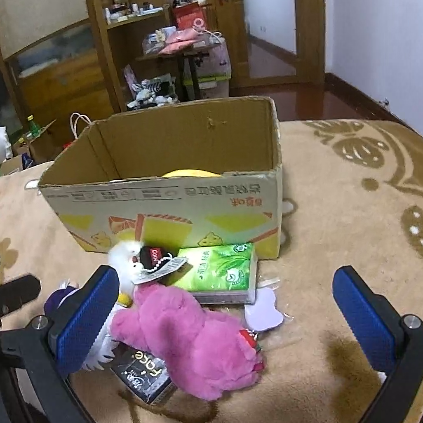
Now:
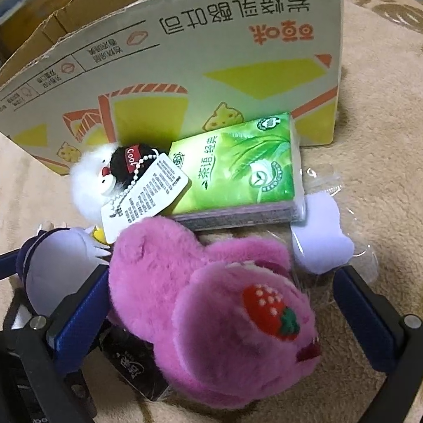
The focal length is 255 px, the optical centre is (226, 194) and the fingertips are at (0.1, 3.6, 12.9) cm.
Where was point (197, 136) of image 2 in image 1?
[196, 248]
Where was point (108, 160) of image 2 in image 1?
[136, 252]
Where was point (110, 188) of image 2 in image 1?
[140, 271]
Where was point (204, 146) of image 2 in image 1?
[201, 256]
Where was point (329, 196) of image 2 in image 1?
[271, 290]
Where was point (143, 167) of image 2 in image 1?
[162, 263]
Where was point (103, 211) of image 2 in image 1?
[132, 283]
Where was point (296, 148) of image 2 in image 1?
[254, 262]
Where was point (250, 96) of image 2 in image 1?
[227, 230]
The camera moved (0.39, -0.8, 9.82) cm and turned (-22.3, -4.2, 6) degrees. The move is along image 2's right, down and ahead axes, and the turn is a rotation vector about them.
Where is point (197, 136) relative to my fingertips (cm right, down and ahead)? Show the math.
Same point in image 1: (196, 248)
Lens distortion: too large to triangulate
Estimated depth ≈ 14.2 cm
Right of the camera = (x - centre x) × depth / focal length = (197 - 226) × 14.2 / 255 = -1.6 cm
Down from the camera = (y - centre y) × depth / focal length = (136 - 194) × 14.2 / 255 = -3.2 cm
Offset = (right, down, depth) - fingertips = (-1.6, -3.2, 14.2) - (0.1, 3.6, 12.9) = (-1.7, -6.8, 1.3) cm
If I closed now, would that point be between the fingertips? no
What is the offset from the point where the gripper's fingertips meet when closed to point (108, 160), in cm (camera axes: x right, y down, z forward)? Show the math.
Same point in image 1: (136, 252)
Lens distortion: noticeable, but triangulation still works here
With the camera's turn undone = (136, 252) rotated by (22.3, 4.2, -6) degrees = (159, 159)
Disparity in x = 159 - 108 = 51 px
Pixels from centre = 159 - 226 = -67 px
Depth = (focal length × move right - pixels from centre × move ahead) / disparity = (255 × 0.39 - (-67) × 9.82) / 51 = (99.45 - (-657.94)) / 51 = 757.39 / 51 = 14.9 cm
Right of the camera ≈ -7.5 cm
Down from the camera ≈ -2.2 cm
Offset = (right, down, depth) - fingertips = (-7.5, -2.2, 14.9) - (0.1, 3.6, 12.9) = (-7.6, -5.8, 2.0) cm
If I closed now, would that point be between the fingertips? no
